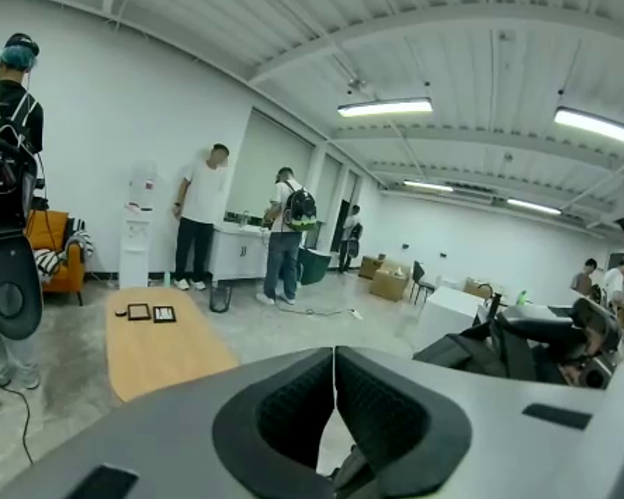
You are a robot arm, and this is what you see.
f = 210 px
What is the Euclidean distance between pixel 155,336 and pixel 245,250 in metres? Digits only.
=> 1.82
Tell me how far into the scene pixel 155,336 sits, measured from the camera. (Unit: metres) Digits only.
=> 0.76
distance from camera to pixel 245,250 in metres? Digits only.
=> 2.55
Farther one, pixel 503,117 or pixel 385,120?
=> pixel 385,120
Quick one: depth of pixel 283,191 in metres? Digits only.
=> 2.16
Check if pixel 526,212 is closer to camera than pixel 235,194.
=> No
